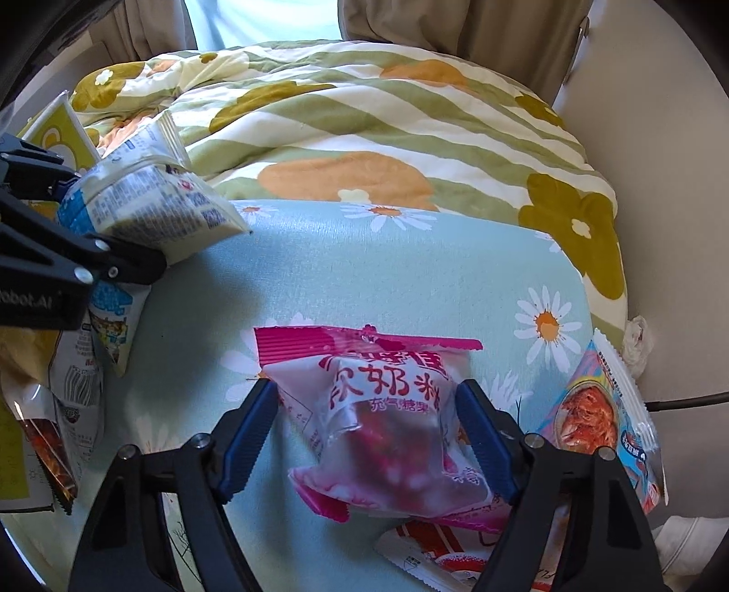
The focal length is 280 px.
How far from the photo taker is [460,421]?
94 millimetres

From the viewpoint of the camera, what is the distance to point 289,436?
0.354ft

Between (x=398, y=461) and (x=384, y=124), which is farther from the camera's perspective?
(x=384, y=124)

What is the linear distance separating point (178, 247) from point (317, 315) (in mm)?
81

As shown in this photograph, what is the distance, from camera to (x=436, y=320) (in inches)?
5.22

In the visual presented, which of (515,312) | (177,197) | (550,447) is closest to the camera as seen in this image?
(550,447)

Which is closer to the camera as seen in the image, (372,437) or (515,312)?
(372,437)

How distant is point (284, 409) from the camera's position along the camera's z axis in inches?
4.31

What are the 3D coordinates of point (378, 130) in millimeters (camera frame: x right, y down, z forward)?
(25, -326, 434)

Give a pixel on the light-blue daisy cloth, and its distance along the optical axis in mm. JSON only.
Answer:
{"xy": [410, 273], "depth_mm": 141}

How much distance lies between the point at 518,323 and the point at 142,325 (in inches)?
8.16

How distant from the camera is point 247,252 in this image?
0.458 feet

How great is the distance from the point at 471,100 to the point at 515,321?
0.601 meters

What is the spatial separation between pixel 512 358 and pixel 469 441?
60 mm

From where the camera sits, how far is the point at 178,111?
458 mm

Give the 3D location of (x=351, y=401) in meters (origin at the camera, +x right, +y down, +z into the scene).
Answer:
(-0.004, 0.027, 0.079)

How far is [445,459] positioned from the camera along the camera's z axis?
0.262ft

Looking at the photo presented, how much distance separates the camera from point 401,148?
1.381 feet

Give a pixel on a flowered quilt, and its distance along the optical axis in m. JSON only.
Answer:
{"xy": [365, 137], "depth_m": 0.423}
